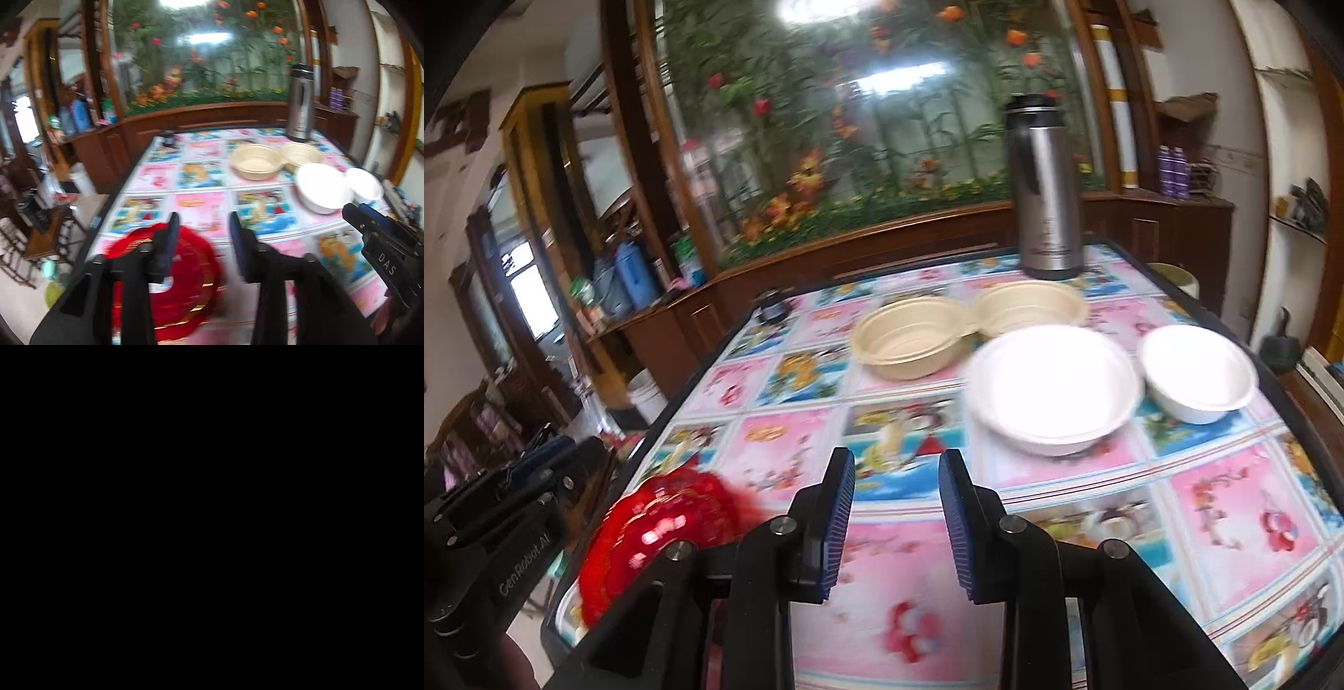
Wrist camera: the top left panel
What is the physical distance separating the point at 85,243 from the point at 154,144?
495 millimetres

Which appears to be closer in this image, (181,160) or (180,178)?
(180,178)

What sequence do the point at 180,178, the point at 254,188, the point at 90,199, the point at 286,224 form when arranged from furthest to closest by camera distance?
1. the point at 90,199
2. the point at 180,178
3. the point at 254,188
4. the point at 286,224

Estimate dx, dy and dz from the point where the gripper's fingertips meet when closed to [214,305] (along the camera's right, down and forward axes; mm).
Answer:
(16, 158, 51)

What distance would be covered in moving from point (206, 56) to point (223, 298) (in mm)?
1469

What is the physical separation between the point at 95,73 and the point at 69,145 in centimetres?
100.8

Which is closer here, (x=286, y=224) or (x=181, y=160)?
(x=286, y=224)

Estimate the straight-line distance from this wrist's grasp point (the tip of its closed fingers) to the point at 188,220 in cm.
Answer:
21.5

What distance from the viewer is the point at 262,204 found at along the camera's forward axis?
34.3cm

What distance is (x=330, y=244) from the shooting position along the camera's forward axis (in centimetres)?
22.4

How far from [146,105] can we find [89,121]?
66.5cm

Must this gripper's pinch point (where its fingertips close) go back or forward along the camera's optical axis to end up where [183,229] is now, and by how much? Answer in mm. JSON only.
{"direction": "forward", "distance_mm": 130}

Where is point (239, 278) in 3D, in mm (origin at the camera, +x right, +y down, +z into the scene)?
(57, 166, 219)

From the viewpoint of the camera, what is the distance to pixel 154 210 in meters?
0.368

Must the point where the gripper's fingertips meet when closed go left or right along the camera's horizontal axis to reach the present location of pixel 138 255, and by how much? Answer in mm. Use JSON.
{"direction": "left", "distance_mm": 32}

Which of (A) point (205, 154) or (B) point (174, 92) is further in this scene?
(B) point (174, 92)

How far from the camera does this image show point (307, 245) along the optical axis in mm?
239

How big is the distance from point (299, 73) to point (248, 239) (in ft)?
1.989

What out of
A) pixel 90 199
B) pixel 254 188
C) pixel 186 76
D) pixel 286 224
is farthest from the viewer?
pixel 90 199

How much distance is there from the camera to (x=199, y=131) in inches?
29.02

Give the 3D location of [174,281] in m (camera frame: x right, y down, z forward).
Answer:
(-0.048, 0.172, 0.219)

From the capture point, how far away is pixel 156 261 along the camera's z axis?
0.071 metres

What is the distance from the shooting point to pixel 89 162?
1.422 m

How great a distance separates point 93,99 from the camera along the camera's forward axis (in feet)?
3.917

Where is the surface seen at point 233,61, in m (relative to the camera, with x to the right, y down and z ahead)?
(0.249, -0.950, 1.133)

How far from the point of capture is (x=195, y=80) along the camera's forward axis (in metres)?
1.227

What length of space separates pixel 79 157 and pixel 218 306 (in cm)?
186.3
